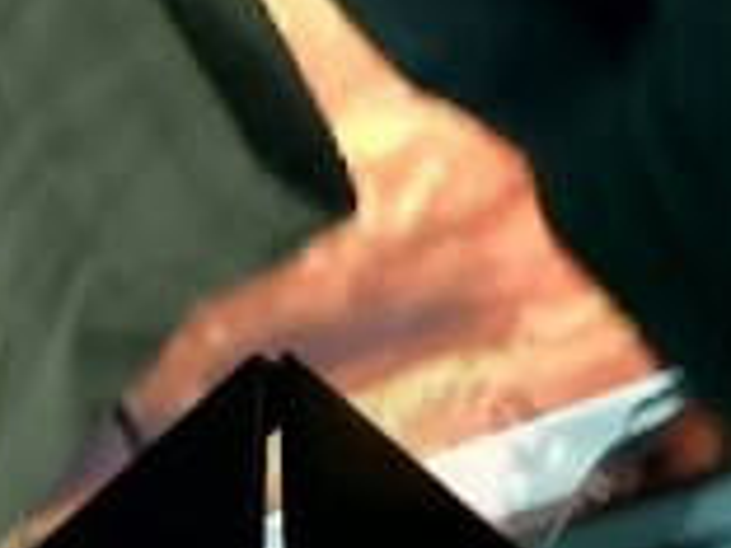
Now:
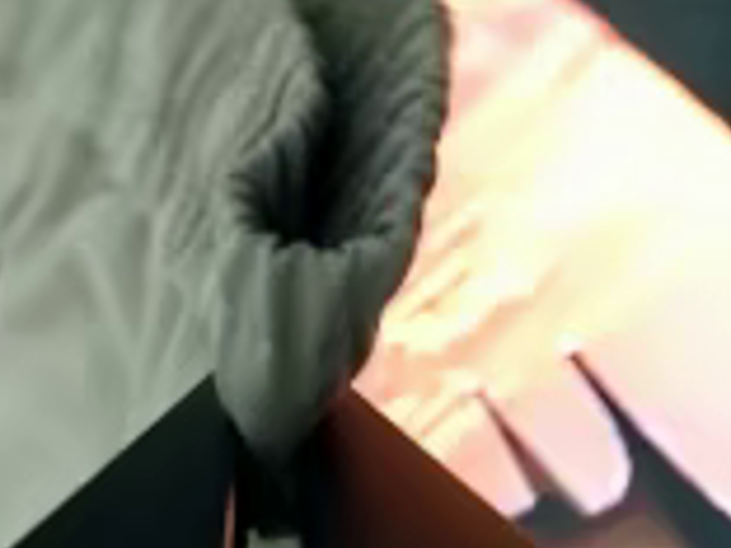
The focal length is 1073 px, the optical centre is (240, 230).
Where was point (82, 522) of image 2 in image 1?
on the gripper
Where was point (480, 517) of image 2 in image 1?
on the gripper
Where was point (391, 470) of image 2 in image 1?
on the gripper
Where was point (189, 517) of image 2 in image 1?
on the gripper
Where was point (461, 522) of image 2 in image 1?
on the gripper
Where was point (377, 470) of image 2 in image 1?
on the gripper
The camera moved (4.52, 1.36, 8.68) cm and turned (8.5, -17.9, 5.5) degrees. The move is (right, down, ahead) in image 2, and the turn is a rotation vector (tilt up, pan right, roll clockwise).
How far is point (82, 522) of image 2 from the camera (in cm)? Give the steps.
Same point in image 1: it moves with the camera, so can't triangulate
Depth by eye ≈ 11.1 cm
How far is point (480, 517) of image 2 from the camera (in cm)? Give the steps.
Same point in image 1: it moves with the camera, so can't triangulate
Depth by eye ≈ 10.9 cm
